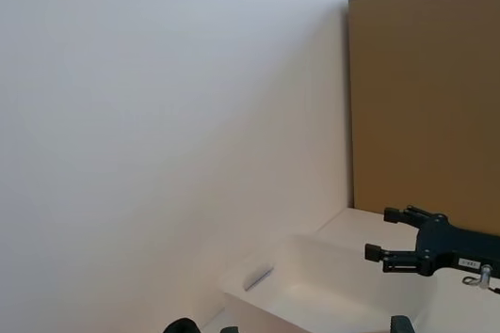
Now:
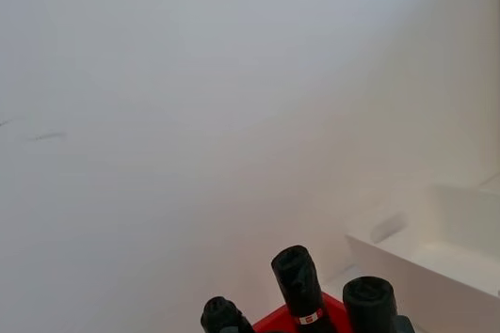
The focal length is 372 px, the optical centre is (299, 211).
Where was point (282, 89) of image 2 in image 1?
[158, 149]
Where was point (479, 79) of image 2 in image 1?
[328, 132]
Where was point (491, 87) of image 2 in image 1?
[336, 138]
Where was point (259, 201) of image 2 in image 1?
[132, 263]
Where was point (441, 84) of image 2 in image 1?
[299, 137]
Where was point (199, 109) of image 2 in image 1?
[66, 175]
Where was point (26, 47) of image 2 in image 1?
out of view
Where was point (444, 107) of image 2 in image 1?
[301, 157]
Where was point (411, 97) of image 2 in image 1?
[274, 150]
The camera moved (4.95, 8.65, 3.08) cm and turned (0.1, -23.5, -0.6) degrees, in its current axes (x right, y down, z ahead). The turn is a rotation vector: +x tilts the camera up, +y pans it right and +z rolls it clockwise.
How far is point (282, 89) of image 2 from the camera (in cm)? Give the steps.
In image 1: (158, 149)
Lens distortion: small
Corrected for the turn = (158, 149) rotated by (-0.1, 23.5, 0.6) degrees = (317, 153)
Shift in y = 153 - 89 = 64 px
Pixels from centre = 153 - 211 = -58 px
Depth = (focal length · move down - pixels from centre · move ahead) / shift = (372 · 8.65 - (-58) · 3.08) / 64 = (3217.8 - (-178.64)) / 64 = 3396.44 / 64 = 53.1 cm
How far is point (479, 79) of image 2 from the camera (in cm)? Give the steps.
In image 1: (328, 132)
Lens distortion: small
Corrected for the turn = (328, 132) rotated by (-0.1, 23.5, 0.6) degrees = (497, 124)
Shift in y = 124 - 79 = 45 px
Pixels from centre = 124 - 211 = -87 px
Depth = (focal length · move down - pixels from centre · move ahead) / shift = (372 · 8.65 - (-87) · 3.08) / 45 = (3217.8 - (-267.96)) / 45 = 3485.76 / 45 = 77.5 cm
